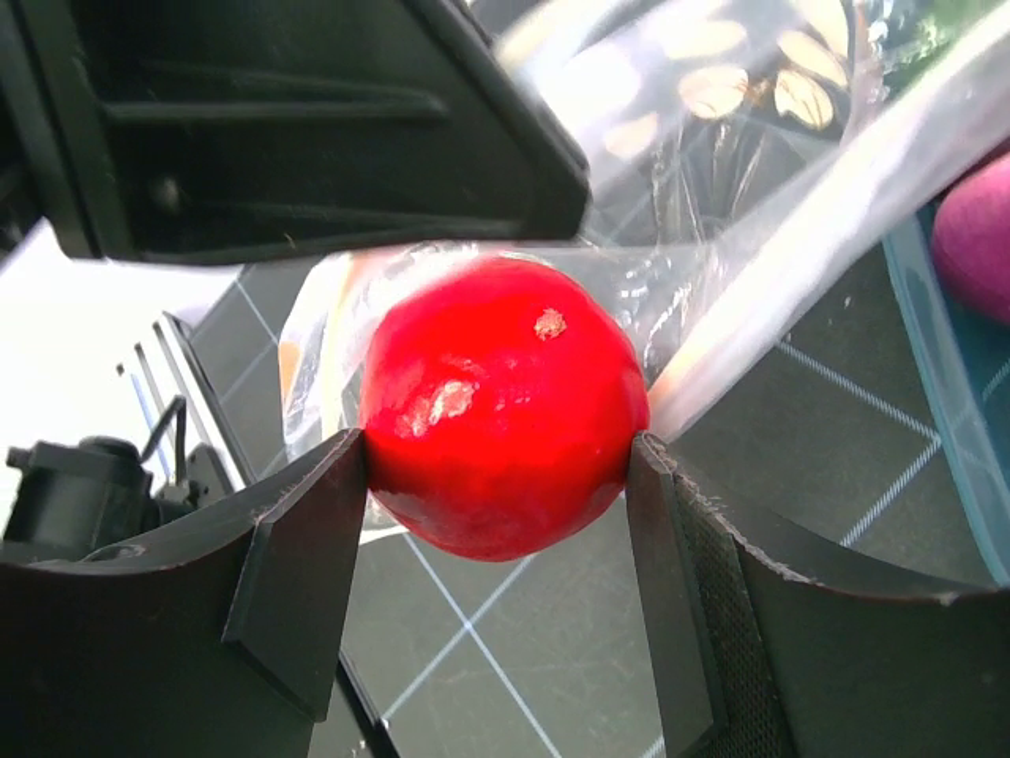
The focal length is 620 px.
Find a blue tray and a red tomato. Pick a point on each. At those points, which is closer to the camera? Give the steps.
Blue tray: at (966, 417), depth ~ 18.9 cm
Red tomato: at (507, 406), depth ~ 13.0 cm
Comparison: 13.0 < 18.9
Closer to the camera: red tomato
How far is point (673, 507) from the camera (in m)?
0.110
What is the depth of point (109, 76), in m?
0.078
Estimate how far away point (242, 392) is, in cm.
51.8
